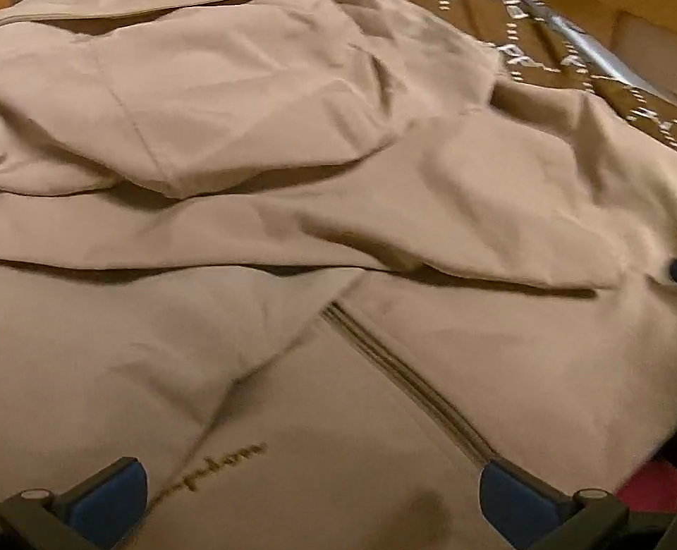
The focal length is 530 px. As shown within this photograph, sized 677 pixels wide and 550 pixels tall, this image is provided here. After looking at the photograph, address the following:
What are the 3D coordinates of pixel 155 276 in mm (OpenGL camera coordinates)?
(-86, 0, -238)

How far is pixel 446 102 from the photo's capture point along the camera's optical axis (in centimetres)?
39.1

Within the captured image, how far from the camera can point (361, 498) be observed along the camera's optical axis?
0.534 feet

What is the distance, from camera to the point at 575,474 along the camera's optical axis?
0.181 m

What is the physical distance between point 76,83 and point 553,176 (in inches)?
12.49

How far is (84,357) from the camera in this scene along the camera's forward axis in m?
0.200

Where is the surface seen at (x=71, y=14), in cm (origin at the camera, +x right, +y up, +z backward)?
(-17.0, 17.6, -28.1)

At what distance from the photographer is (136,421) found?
177mm

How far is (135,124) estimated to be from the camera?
0.258m

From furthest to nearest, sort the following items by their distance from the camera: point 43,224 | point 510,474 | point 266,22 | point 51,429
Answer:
point 266,22 > point 43,224 > point 51,429 > point 510,474

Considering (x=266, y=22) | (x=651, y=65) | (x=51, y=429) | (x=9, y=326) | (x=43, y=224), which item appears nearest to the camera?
(x=51, y=429)

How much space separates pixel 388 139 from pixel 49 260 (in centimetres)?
23.3

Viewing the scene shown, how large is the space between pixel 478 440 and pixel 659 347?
136 millimetres

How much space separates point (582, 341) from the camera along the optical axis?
0.246 m

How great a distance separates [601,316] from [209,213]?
21.5 cm

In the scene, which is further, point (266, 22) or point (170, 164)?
point (266, 22)

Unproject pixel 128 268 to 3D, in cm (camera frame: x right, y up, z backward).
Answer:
(-9.9, 0.5, -23.5)

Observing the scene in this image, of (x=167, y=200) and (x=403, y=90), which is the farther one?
(x=403, y=90)

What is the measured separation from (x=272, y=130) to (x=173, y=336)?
139mm

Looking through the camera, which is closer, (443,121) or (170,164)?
(170,164)

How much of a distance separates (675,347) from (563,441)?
0.360 feet

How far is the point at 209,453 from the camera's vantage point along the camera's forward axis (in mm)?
172

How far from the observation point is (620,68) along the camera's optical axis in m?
0.466
